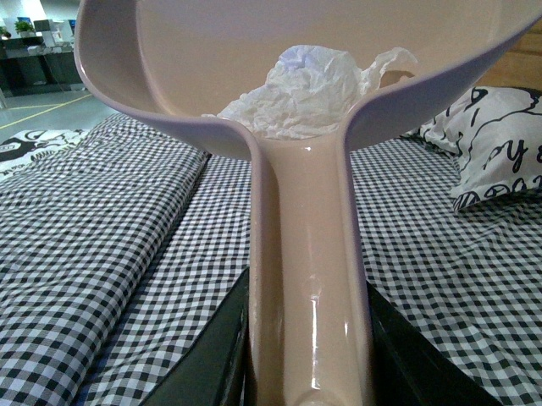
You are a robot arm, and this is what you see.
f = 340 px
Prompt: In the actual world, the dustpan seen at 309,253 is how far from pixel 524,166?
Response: 78.2 centimeters

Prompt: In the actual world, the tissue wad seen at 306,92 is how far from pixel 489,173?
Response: 69.7 centimeters

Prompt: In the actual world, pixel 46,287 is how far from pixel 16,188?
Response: 50.4 centimeters

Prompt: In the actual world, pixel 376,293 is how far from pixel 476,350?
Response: 46.2 centimeters

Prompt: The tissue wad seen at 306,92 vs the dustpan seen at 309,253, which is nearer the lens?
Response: the dustpan

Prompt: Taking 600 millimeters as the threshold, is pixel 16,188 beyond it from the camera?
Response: yes

